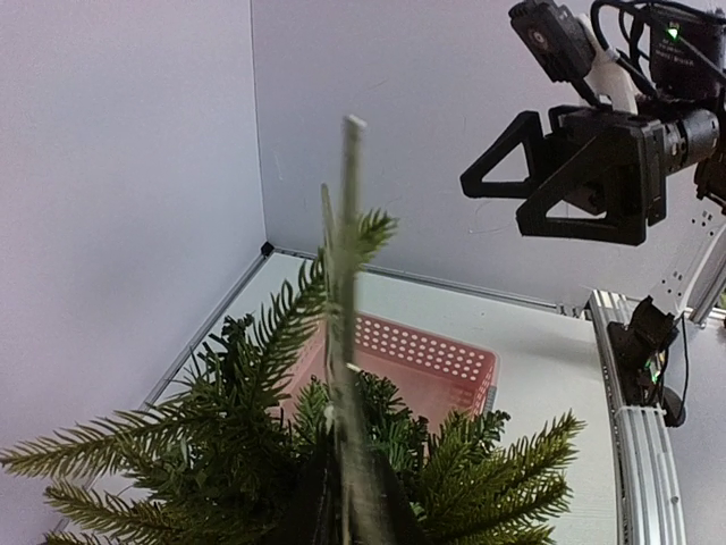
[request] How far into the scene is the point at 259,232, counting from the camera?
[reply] The depth is 33.3 in.
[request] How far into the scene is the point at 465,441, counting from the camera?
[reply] The depth is 7.2 in.
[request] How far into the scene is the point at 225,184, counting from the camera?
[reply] The depth is 26.5 in.
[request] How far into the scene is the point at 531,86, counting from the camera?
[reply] The depth is 21.4 in.
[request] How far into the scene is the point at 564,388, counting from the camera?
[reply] The depth is 21.9 in.
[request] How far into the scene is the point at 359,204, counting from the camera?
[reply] The depth is 30.2 in.
